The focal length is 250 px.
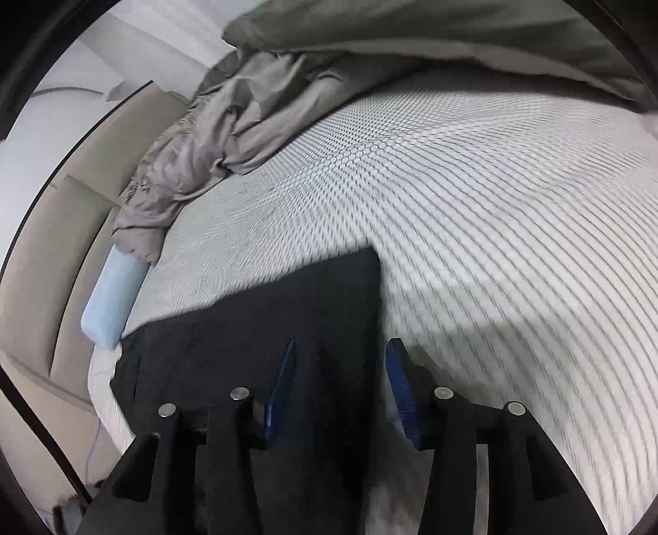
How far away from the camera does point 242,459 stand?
48 mm

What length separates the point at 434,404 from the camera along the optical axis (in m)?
0.069

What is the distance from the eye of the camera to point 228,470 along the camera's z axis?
43mm

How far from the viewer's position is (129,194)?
620mm

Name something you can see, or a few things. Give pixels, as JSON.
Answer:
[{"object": "pants", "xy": [313, 325]}, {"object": "pale blue pillow", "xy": [113, 296]}]

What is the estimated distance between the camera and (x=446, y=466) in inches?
1.73

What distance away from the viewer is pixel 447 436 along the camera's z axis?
0.053 m

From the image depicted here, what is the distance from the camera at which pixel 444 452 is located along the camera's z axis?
4.8cm

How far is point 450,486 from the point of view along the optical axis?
0.126 feet
